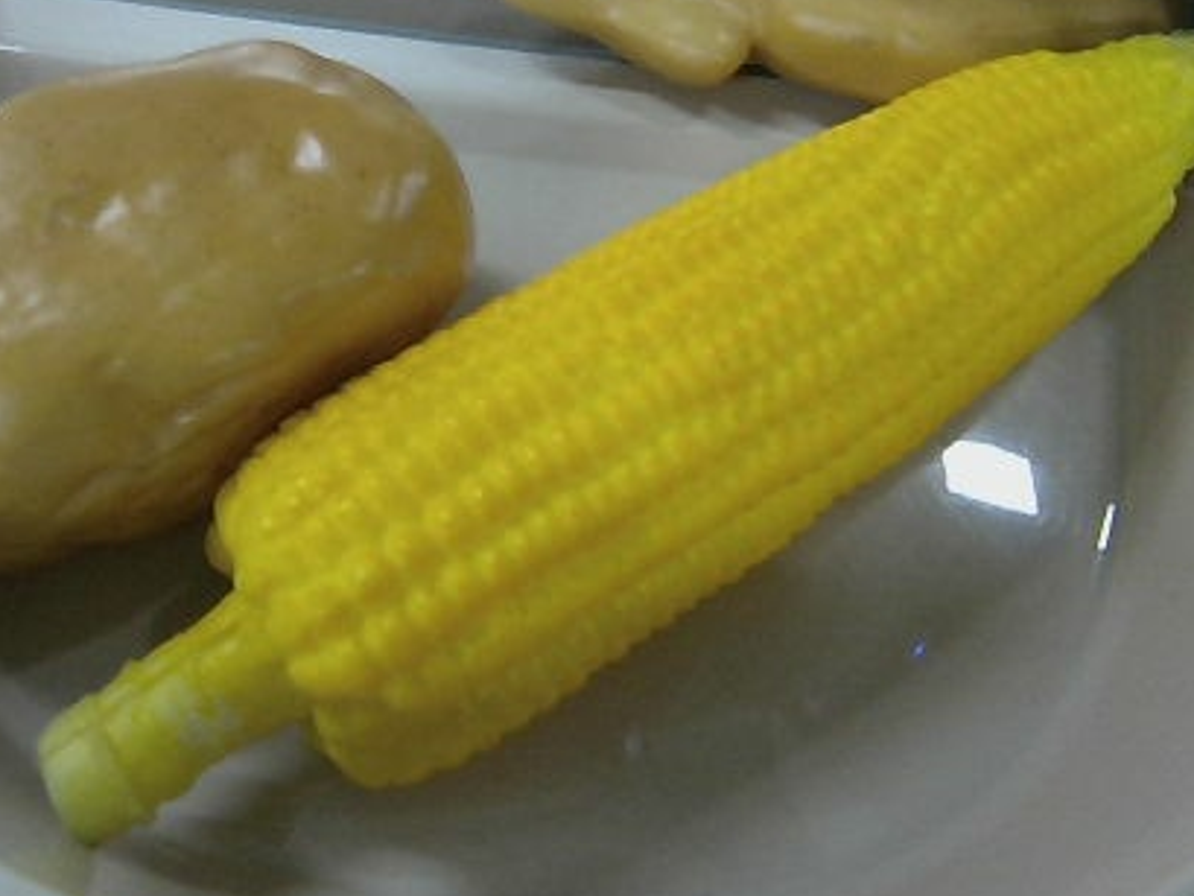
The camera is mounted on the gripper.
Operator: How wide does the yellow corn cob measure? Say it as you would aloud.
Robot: forty-seven millimetres
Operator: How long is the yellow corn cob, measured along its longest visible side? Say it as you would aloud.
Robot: two hundred five millimetres
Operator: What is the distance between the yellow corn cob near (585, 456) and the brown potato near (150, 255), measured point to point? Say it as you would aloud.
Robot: sixty-one millimetres
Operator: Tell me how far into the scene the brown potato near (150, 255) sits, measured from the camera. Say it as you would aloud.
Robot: one hundred seventy-four millimetres
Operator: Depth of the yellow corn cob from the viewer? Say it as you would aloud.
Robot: one hundred sixty-seven millimetres
